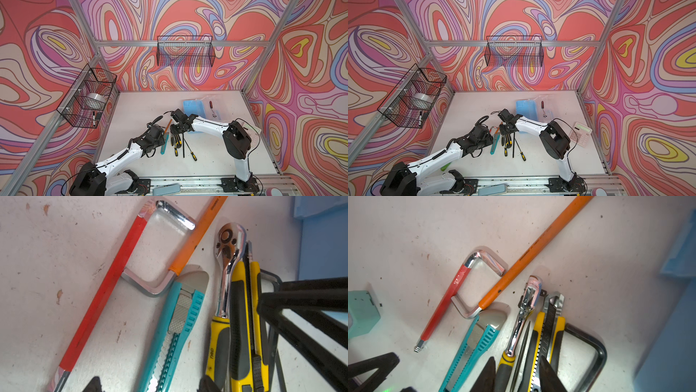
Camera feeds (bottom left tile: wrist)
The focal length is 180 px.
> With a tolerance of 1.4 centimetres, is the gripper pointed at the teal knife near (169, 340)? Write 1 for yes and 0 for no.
0
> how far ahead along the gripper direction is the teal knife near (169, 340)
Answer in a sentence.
The fingertips would come level with the teal knife near (169, 340) after a forward move of 5.6 centimetres.
